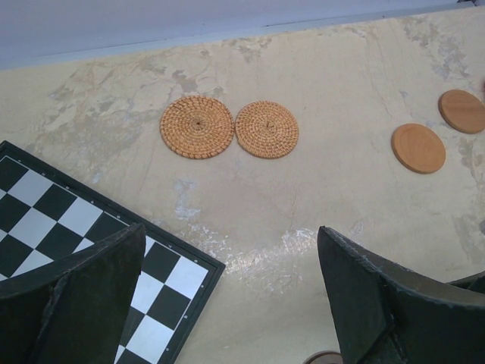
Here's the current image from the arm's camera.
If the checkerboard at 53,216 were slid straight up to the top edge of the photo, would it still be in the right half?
No
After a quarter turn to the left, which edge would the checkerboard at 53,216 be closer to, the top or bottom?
Bottom
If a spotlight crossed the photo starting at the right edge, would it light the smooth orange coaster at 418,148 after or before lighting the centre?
Before
